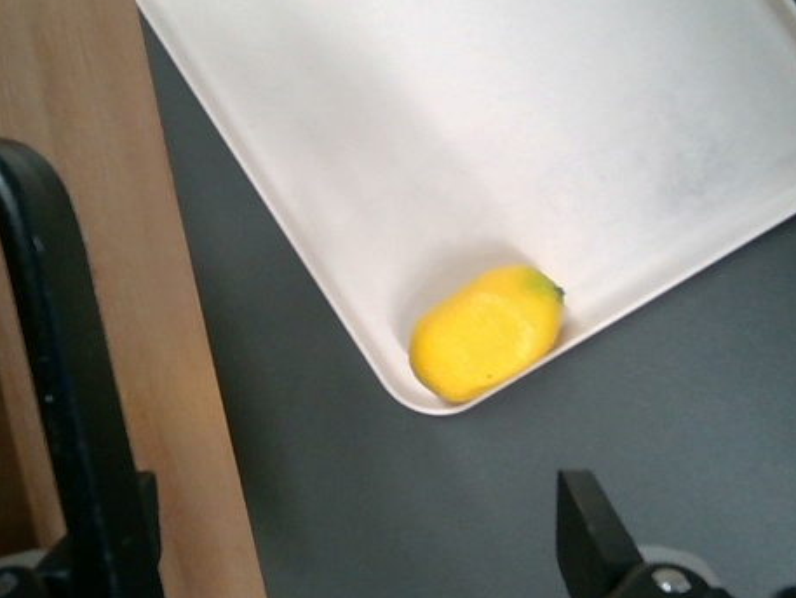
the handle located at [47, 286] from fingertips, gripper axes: Left by 4 cm, up by 5 cm, back by 4 cm
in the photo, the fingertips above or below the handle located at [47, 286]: Below
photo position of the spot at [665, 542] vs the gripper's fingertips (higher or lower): Lower
